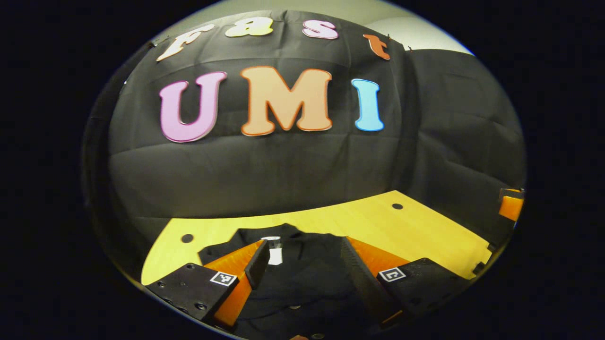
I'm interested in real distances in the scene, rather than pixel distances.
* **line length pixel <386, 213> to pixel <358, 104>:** 21.5 inches
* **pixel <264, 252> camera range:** 4.6 inches
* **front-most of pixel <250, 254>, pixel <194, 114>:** pixel <250, 254>
